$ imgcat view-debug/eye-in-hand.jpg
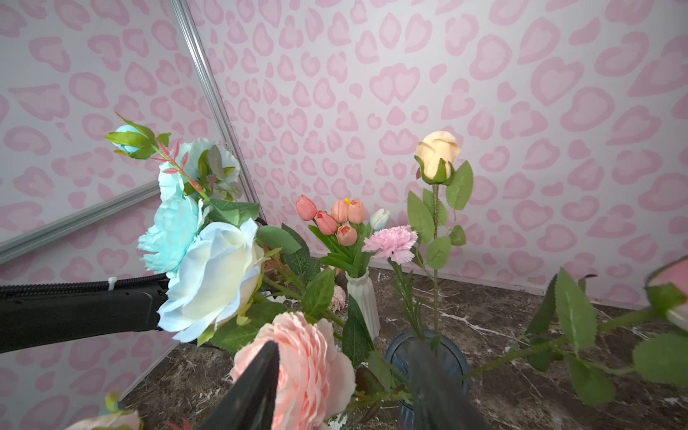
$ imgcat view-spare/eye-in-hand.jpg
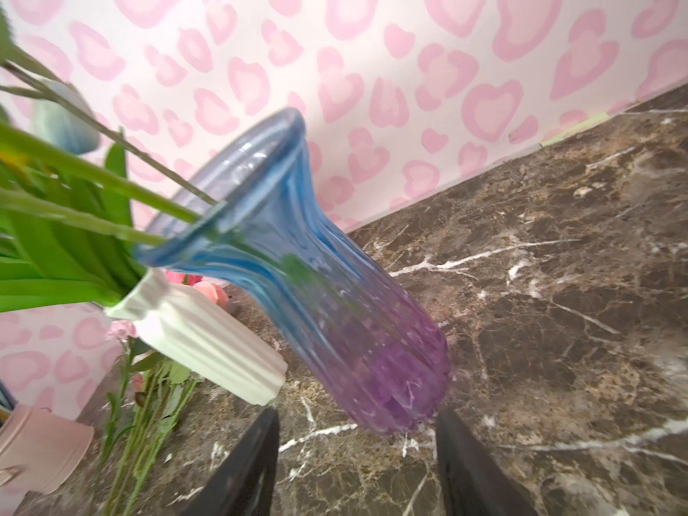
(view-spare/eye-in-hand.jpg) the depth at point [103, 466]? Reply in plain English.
Point [103, 466] has a depth from the camera of 437 millimeters.

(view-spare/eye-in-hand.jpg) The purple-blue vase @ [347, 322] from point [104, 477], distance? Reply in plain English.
The distance separating the purple-blue vase @ [347, 322] and point [104, 477] is roughly 492 millimeters.

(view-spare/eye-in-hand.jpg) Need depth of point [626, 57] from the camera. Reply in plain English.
Looking through the camera, point [626, 57] is about 321 millimeters away.

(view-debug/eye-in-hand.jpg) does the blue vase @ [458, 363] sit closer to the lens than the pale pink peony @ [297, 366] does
no

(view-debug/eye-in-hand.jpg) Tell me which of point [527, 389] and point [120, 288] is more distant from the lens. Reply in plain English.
Looking at point [527, 389] and point [120, 288], the one further back is point [527, 389].

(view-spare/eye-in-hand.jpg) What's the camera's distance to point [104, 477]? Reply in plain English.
The estimated depth of point [104, 477] from the camera is 420 millimeters.

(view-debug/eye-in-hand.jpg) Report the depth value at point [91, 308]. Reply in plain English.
The distance between the lens and point [91, 308] is 301 millimeters.

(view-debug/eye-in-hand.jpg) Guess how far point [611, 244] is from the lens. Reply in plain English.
The distance between the lens and point [611, 244] is 517 millimeters.

